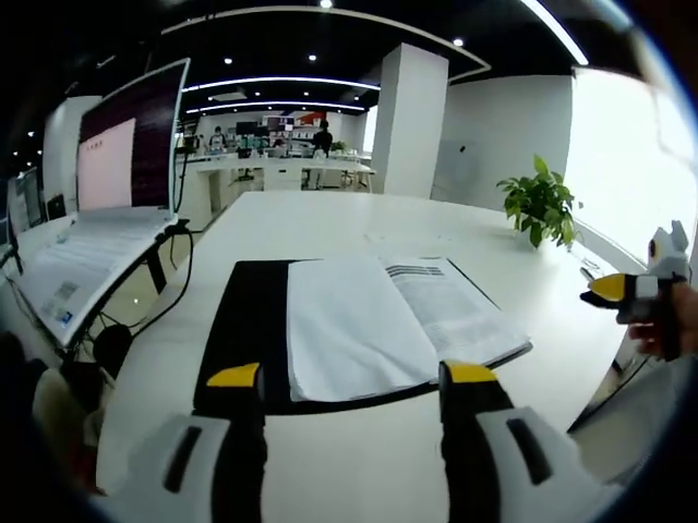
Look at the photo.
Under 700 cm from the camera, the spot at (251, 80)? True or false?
True

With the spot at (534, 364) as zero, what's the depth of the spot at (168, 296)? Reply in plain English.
Around 6 cm deeper.

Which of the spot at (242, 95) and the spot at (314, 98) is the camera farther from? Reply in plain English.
The farther one is the spot at (314, 98).

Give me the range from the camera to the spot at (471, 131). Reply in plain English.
270 cm, roughly.

